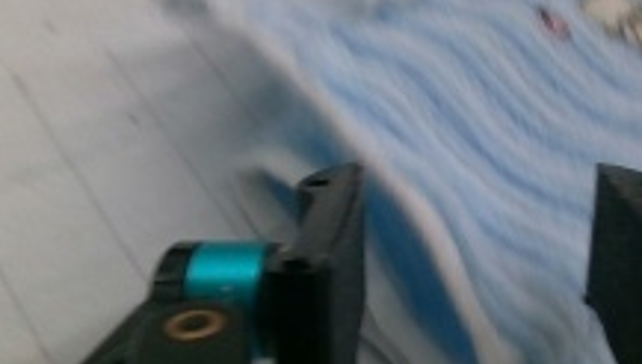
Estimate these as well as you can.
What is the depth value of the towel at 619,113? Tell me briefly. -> Relative to the camera, the towel at 619,113 sits at a depth of 17.6 centimeters.
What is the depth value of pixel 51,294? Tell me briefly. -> Relative to the camera, pixel 51,294 sits at a depth of 12.0 centimeters.
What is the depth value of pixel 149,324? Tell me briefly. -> Relative to the camera, pixel 149,324 sits at a depth of 7.0 centimeters.
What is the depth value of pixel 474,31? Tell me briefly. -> Relative to the camera, pixel 474,31 sits at a depth of 18.3 centimeters.
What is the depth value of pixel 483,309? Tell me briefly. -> Relative to the camera, pixel 483,309 sits at a depth of 10.6 centimeters.
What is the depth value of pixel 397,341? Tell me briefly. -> Relative to the camera, pixel 397,341 sits at a depth of 10.7 centimeters.
